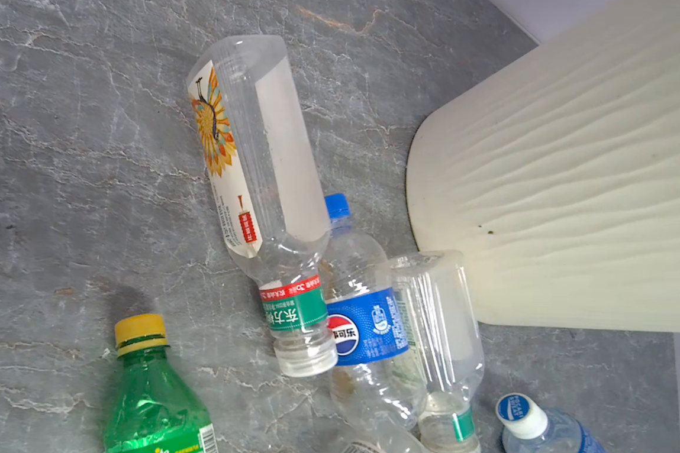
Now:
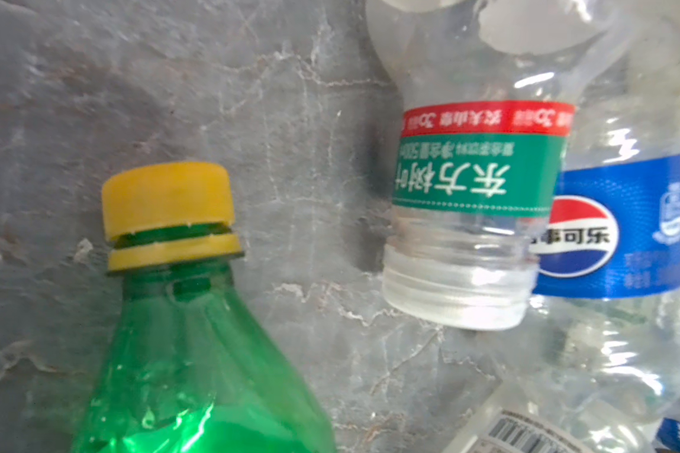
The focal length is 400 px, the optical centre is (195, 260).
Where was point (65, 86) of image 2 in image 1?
[100, 289]
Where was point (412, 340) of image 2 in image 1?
[290, 401]
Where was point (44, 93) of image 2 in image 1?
[92, 293]
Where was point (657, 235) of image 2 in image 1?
[375, 330]
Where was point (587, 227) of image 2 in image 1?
[346, 329]
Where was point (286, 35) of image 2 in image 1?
[192, 256]
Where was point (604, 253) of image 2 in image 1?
[355, 341]
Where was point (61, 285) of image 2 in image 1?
[96, 368]
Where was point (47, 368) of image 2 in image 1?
[90, 405]
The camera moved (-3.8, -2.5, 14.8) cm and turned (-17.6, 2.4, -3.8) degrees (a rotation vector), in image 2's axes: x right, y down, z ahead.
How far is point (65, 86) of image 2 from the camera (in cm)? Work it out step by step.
Same point in image 1: (100, 289)
Lens distortion: small, but non-square pixels can throw off triangulation
Depth ≈ 9.6 cm
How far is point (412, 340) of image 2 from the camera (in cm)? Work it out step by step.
Same point in image 1: (290, 401)
Lens distortion: small, but non-square pixels can throw off triangulation
Depth ≈ 16.9 cm
